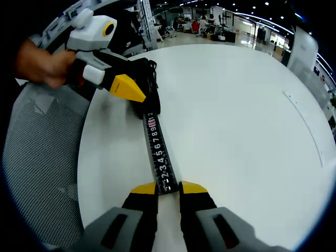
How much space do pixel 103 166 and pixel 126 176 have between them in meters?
0.05

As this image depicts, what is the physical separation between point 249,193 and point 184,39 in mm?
4363

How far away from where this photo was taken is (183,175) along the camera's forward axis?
13.0 centimetres

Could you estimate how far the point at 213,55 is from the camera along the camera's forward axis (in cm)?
32.7

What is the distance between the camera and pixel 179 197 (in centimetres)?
11.5

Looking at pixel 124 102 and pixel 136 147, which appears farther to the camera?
pixel 124 102

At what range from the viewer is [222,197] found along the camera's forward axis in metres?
0.11

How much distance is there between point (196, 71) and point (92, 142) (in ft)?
0.98

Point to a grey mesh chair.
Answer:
[42, 168]

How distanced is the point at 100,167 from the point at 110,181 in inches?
1.29

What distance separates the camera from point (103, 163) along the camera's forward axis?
0.15 meters

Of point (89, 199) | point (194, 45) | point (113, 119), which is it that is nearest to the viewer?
point (89, 199)

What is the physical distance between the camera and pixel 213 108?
0.18m

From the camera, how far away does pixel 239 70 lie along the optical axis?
0.25 m

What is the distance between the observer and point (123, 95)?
0.434ft

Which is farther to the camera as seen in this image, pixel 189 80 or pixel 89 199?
pixel 189 80

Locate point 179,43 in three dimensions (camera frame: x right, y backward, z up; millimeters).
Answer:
(332, -2669, 2710)

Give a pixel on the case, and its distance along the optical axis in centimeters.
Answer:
(146,82), 15.1 centimeters

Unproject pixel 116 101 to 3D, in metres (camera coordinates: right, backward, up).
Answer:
(-0.122, -0.229, 0.066)
